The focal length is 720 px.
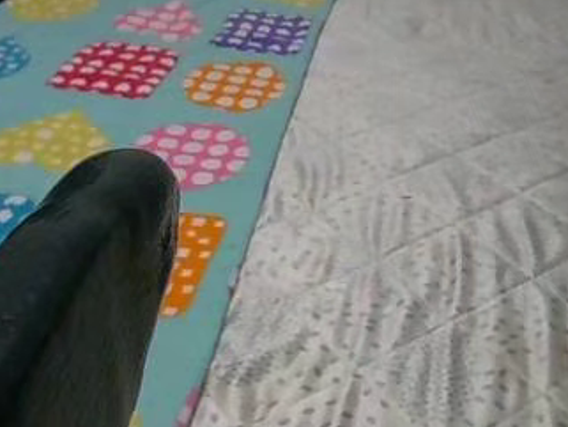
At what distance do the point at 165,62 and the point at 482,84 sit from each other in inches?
16.24

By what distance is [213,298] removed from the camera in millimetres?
600

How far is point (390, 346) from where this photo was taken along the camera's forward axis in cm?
55.9

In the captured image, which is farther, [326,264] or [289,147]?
[289,147]

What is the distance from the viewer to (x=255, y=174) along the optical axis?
0.745 m

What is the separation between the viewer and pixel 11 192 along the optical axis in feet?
2.352

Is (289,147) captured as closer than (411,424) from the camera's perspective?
No

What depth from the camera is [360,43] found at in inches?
39.66

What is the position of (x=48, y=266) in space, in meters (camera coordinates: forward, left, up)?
(0.072, 0.022, -0.005)

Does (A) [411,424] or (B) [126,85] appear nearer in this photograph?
(A) [411,424]

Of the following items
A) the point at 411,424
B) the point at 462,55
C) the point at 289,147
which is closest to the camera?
the point at 411,424

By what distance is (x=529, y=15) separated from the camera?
1123 mm

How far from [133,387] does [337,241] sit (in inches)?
22.38

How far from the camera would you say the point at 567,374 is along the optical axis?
0.534m

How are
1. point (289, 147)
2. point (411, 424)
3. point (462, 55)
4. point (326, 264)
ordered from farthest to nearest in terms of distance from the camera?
point (462, 55) > point (289, 147) > point (326, 264) > point (411, 424)

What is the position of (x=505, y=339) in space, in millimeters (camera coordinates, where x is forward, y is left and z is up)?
(562, -175, -100)

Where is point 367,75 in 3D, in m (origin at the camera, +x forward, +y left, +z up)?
(0.932, -0.110, 0.181)

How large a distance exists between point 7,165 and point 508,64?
2.121 ft

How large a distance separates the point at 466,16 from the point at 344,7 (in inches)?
7.70

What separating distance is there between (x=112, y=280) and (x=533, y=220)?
0.659 m

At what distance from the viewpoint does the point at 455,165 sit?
2.500ft

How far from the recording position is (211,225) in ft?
2.224

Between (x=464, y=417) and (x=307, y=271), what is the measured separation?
187mm
